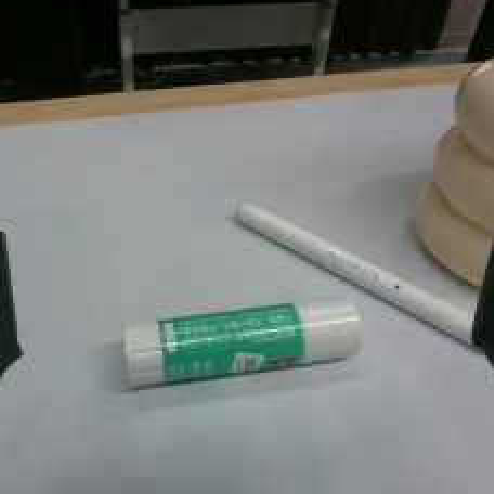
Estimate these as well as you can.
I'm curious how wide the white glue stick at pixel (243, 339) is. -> 0.026m
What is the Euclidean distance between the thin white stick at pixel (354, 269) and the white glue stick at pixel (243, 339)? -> 0.084m
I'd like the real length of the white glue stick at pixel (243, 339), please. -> 0.097m
